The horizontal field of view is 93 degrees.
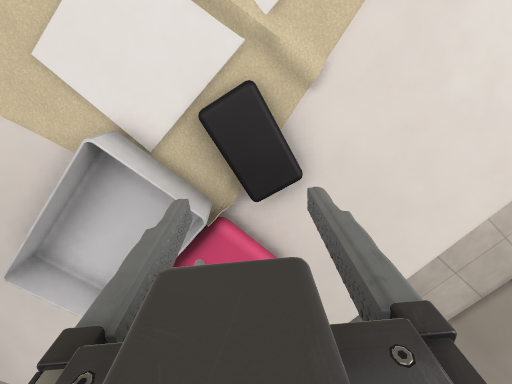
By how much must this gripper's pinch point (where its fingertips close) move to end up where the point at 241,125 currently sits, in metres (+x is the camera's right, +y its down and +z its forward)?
(-0.010, -0.076, 0.079)

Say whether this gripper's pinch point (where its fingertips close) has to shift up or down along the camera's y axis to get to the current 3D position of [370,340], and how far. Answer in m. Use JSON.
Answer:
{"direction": "down", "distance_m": 0.025}

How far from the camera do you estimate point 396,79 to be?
0.258 meters

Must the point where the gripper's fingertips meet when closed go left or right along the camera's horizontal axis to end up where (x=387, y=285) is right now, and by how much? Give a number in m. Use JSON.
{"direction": "right", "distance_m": 0.048}

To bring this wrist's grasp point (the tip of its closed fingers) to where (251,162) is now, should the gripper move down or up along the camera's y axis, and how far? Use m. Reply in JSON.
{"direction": "up", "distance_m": 0.040}

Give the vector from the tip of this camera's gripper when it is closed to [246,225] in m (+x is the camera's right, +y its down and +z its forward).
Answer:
(-0.008, 0.036, 0.154)

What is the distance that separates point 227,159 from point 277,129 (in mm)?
62

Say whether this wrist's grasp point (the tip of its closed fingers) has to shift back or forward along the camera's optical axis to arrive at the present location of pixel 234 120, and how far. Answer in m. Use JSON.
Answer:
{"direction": "forward", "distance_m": 0.077}

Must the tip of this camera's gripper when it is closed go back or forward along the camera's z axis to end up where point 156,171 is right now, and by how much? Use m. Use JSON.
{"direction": "forward", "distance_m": 0.092}

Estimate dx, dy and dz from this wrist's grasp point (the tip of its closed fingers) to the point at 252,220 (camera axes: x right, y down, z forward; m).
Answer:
(0.000, 0.029, 0.151)

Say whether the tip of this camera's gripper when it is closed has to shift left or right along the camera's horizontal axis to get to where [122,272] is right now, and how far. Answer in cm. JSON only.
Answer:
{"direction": "left", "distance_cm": 4.9}

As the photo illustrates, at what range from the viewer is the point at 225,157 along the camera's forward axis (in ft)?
0.860

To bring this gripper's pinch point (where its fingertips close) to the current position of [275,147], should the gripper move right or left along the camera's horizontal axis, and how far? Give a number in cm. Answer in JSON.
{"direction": "right", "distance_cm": 2.6}

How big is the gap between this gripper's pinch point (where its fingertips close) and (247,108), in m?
0.117

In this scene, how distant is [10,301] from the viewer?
1.186 feet

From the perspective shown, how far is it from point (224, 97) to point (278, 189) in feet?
0.370

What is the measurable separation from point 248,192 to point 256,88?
4.33 inches

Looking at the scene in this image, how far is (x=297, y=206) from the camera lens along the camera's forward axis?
1.028 ft

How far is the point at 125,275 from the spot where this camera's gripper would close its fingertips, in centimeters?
8.9

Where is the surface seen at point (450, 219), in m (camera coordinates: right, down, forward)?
(0.262, 0.037, 0.328)
